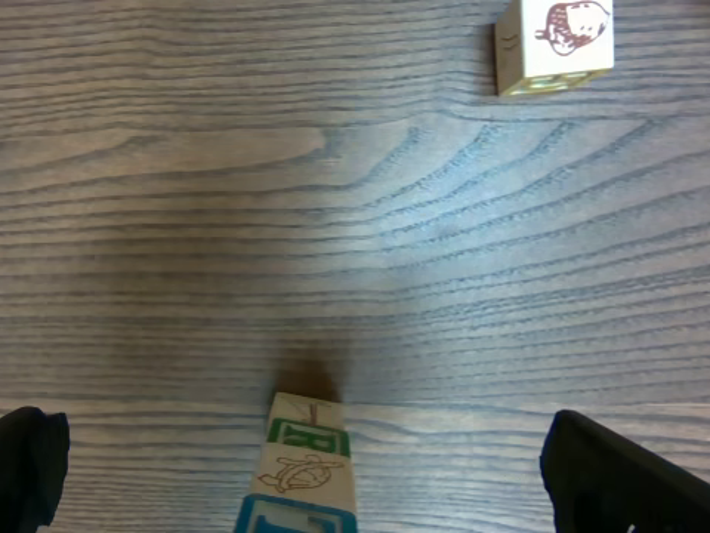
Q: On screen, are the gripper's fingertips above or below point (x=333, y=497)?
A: Above
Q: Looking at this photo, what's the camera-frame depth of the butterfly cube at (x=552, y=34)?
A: 16.6 cm
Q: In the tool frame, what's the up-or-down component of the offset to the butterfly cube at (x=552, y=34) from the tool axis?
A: Up: 7.2 cm
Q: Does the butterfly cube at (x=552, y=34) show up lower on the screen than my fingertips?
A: No
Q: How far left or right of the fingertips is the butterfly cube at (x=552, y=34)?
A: Right: 9.4 cm
